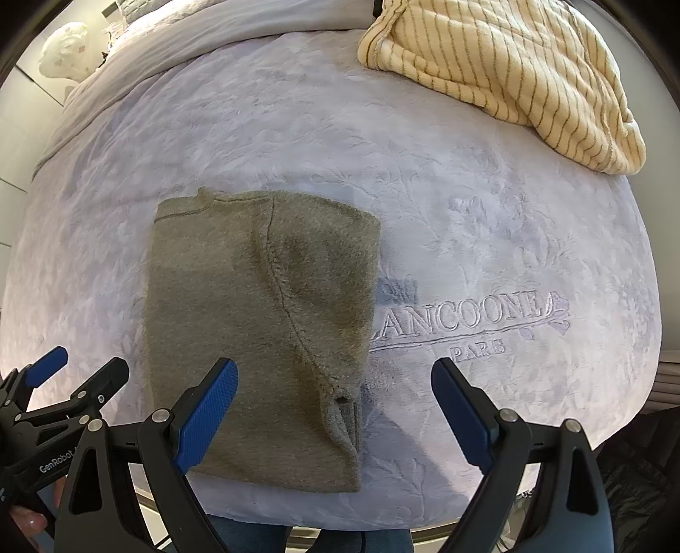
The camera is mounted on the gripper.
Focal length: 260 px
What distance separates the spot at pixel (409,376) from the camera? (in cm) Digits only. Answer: 21.0
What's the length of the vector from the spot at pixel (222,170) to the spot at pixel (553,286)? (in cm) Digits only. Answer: 38.4
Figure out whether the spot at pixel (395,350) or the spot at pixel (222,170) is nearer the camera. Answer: spot at pixel (395,350)
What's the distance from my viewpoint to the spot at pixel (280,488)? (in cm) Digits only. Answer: 19.8
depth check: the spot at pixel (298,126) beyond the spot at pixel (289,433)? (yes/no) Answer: yes
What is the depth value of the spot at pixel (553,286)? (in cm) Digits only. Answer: 20.7
